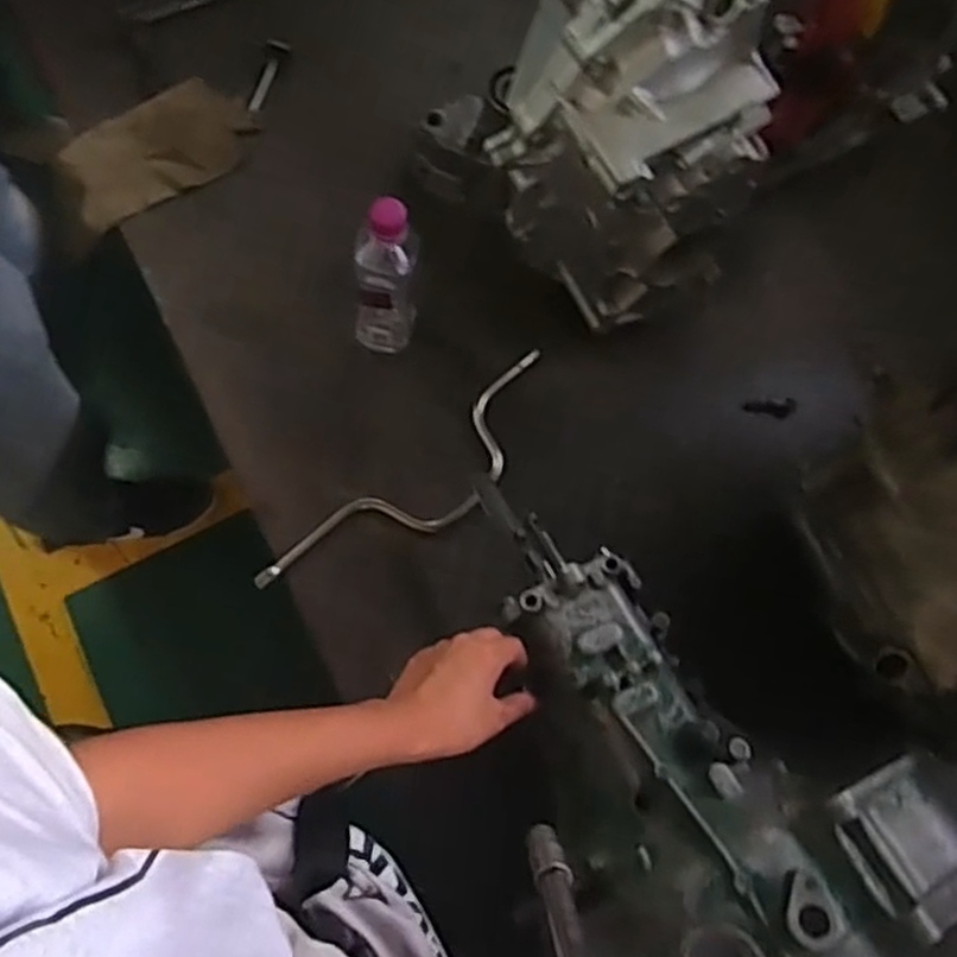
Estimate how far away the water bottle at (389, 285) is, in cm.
80.7
